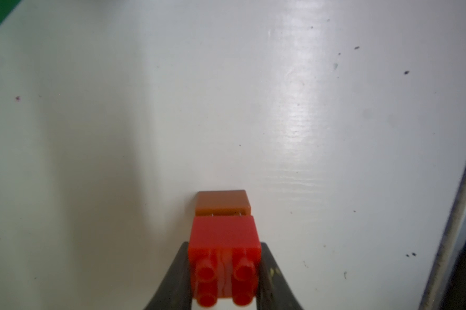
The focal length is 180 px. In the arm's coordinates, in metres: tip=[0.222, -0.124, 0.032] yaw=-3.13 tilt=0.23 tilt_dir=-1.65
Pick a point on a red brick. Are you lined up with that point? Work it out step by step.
Red brick: at (223, 234)
Spot straight below the gripper: (224, 251)
Offset right in the picture ≈ -0.001 m
Offset up in the picture ≈ 0.019 m
Picture right, in the arm's axes = (cos(yaw), sin(yaw)) = (cos(-3.13), sin(-3.13)) = (-1.000, -0.012)
Picture up, in the arm's axes = (-sin(yaw), cos(yaw)) = (0.012, -1.000)
Move = offset right · picture right + offset up · picture up = -0.001 · (-1.000, -0.012) + 0.019 · (0.012, -1.000) = (0.001, -0.019) m
Goal = tip + move = (0.222, -0.124) + (0.001, -0.019) = (0.223, -0.143) m
Length of the move = √(0.001² + (-0.019)²) = 0.019 m
Lined up (within 0.02 m)? 0.019 < 0.02, so yes
